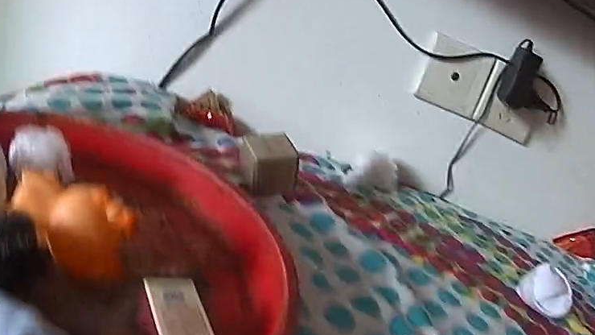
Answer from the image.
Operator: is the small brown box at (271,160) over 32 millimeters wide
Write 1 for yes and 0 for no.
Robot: 1
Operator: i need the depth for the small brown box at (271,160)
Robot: ~44.5 centimeters.
